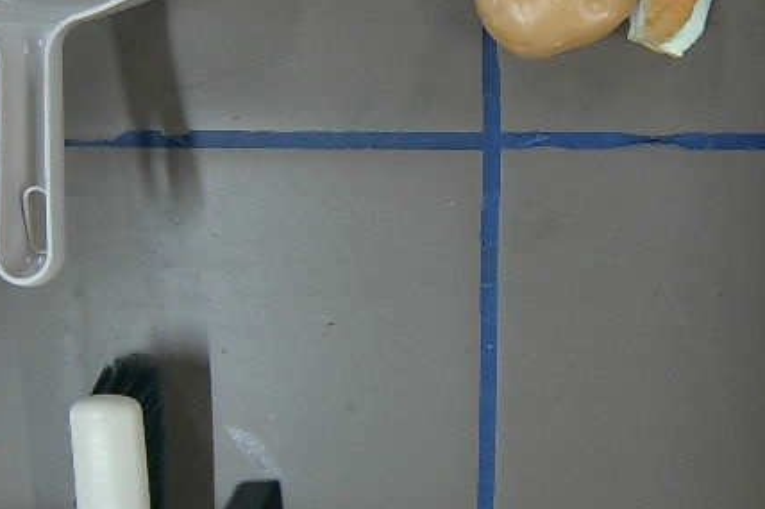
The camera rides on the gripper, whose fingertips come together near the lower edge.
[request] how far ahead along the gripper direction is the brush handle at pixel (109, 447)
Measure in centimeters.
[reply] In the gripper's forward direction, the gap from the tips to the brush handle at pixel (109, 447) measures 27.6 centimeters.
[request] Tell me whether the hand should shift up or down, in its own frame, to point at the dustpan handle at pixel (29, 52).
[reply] For pointing at the dustpan handle at pixel (29, 52), the required vertical shift in the end effector's frame is up.
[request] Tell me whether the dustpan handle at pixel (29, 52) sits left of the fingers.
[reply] Yes
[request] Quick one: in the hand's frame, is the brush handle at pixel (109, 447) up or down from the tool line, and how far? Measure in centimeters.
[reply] In the tool frame, the vertical correction needed to align with the brush handle at pixel (109, 447) is 10.9 centimeters down.
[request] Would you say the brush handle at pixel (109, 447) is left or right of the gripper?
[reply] The brush handle at pixel (109, 447) lies to the gripper's left.
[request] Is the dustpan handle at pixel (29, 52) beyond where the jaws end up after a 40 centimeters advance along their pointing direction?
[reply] No
